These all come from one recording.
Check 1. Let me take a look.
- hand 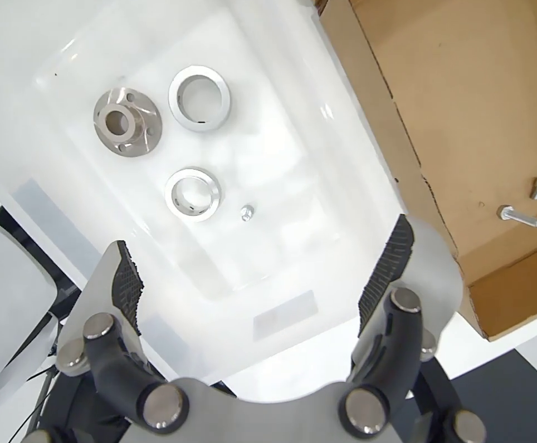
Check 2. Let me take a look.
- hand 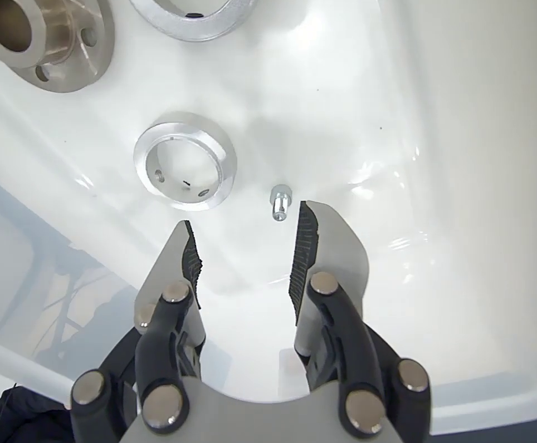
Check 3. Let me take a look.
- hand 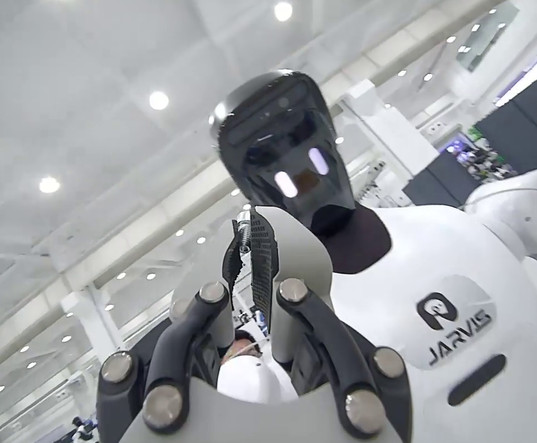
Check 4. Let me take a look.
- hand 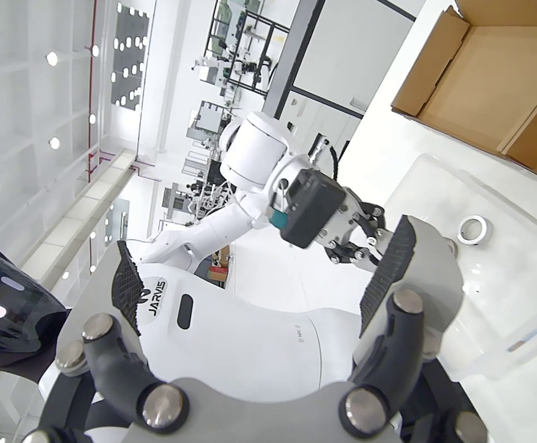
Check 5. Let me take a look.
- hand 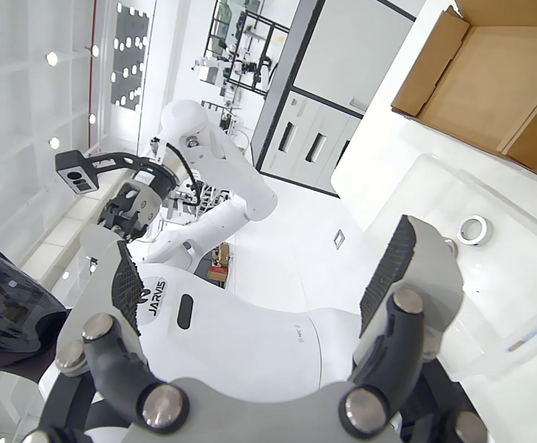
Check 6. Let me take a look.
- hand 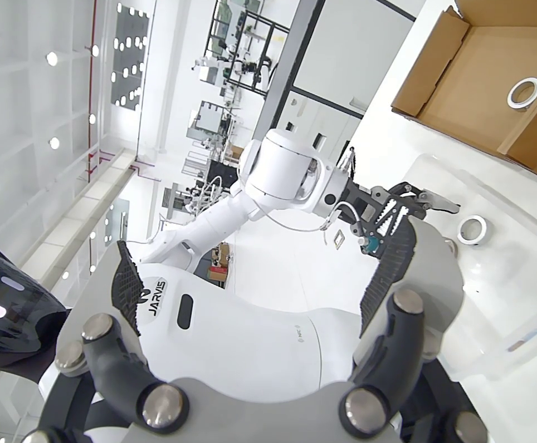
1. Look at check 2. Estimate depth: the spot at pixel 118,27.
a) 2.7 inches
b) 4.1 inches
b)
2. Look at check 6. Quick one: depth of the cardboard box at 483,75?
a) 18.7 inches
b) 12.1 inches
a)
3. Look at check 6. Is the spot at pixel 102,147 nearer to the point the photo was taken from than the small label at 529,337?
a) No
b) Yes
a)
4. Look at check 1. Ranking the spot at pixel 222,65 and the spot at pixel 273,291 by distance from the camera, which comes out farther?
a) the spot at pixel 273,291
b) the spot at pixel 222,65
a)
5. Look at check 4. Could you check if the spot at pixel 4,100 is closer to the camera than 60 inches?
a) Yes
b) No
b)
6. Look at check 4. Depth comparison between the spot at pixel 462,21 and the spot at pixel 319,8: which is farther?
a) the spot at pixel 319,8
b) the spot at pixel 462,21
a)
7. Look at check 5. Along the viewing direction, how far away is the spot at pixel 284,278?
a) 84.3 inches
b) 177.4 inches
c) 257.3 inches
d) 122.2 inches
d)
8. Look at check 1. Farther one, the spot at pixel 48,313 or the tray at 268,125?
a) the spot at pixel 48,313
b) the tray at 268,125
a)
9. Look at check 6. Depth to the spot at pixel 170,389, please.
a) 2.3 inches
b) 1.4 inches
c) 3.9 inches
a)
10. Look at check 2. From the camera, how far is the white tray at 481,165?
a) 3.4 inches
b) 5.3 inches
b)
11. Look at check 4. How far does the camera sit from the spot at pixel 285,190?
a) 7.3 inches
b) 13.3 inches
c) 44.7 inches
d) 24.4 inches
b)
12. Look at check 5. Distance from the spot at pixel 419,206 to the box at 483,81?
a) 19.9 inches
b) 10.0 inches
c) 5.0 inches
b)
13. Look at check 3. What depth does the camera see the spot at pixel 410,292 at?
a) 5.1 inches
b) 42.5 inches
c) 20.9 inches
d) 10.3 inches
d)
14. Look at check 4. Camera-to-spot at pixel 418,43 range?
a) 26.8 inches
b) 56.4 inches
a)
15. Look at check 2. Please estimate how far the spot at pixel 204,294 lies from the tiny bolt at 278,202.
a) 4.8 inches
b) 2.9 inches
a)
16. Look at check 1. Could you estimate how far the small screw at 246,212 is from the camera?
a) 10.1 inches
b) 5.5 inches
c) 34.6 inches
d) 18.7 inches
a)
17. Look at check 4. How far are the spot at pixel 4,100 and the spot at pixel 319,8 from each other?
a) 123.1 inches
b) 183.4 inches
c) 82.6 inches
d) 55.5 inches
b)
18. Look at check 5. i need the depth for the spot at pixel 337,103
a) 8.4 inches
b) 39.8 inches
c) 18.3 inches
b)
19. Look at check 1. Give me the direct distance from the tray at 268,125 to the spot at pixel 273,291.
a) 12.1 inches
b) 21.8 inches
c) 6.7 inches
c)
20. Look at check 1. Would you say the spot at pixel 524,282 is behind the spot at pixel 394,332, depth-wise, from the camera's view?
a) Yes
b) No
a)
